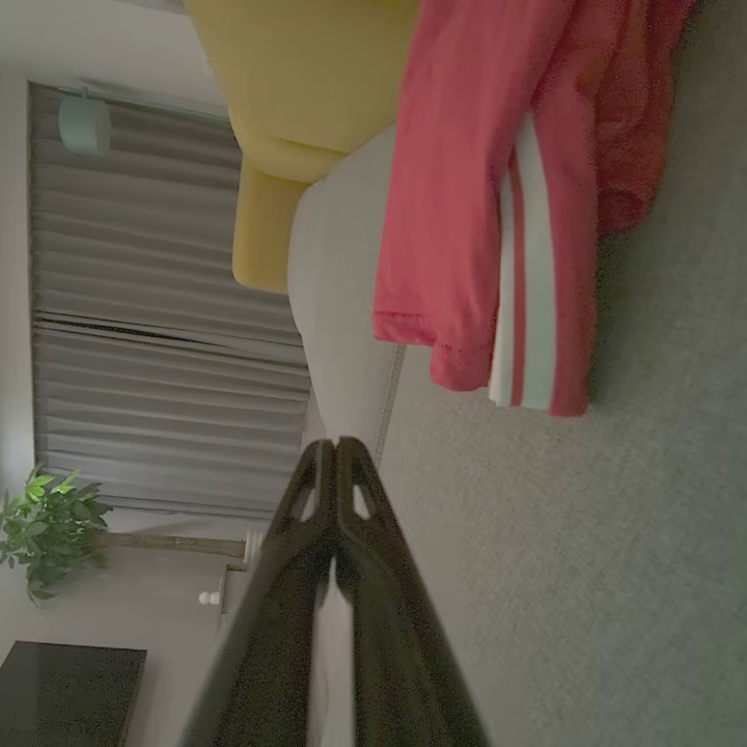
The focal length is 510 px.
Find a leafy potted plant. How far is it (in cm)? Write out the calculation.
Pixel: (51, 525)
Edges: (45, 599), (59, 482)
Size in the image = √((59 - 45)² + (599 - 482)²) = 118 px
Physical size ≈ 74.0 cm
Distance = focal length · physical size / size in the image = 510 · 74.0 / 118 = 319.8 cm
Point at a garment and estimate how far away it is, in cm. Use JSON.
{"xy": [540, 74], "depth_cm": 15.0}
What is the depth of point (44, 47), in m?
2.118
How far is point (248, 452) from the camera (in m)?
4.118
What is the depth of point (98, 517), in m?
3.367
